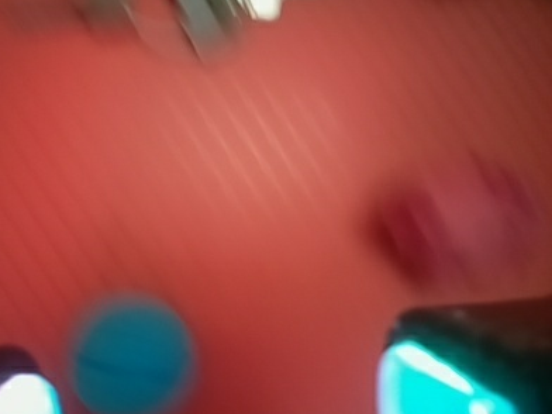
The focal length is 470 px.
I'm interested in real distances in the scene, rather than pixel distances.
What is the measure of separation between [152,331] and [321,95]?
112mm

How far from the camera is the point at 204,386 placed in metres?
0.172

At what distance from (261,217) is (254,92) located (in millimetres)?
48

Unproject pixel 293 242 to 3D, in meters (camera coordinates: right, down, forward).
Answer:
(0.007, 0.014, 0.181)

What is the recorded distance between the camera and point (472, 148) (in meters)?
0.196

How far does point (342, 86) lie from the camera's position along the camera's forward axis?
0.613ft

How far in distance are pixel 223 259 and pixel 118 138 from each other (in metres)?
0.060

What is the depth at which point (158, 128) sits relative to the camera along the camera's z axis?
17.3 centimetres

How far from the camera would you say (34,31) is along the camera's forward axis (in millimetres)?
166

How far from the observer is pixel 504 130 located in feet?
0.652

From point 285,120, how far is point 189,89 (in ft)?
0.127

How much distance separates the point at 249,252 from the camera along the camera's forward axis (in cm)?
17.7

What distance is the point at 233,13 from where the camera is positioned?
180mm

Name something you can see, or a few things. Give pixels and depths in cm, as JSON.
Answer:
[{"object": "blue ball", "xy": [130, 359], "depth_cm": 16.7}]

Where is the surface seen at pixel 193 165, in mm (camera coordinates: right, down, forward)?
(-31, -16, 175)
